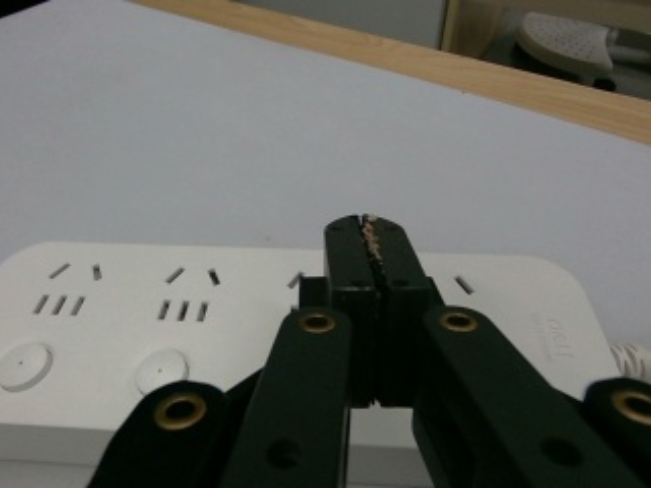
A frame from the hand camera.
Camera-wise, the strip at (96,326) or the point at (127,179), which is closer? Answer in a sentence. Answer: I'd say the strip at (96,326).
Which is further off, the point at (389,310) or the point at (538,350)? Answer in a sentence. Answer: The point at (538,350) is farther.
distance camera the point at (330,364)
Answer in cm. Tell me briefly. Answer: 6.3 cm or so.
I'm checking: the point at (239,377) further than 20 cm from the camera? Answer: No.
